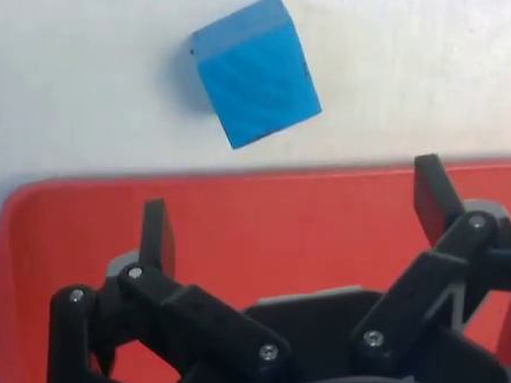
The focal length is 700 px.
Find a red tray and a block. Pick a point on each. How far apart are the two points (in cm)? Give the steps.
Red tray: pixel (258, 236), depth ~ 44.7 cm
Block: pixel (250, 62), depth ~ 33.6 cm
Offset in the image plane ~ 7.6 cm
Depth offset = 44.7 - 33.6 = 11.1 cm
Straight-line distance = sqrt(offset in the image plane**2 + depth offset**2) = sqrt(7.6**2 + 11.1**2) = 13.5 cm
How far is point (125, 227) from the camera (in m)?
0.44
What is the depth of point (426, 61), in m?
0.39
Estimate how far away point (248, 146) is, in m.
0.41
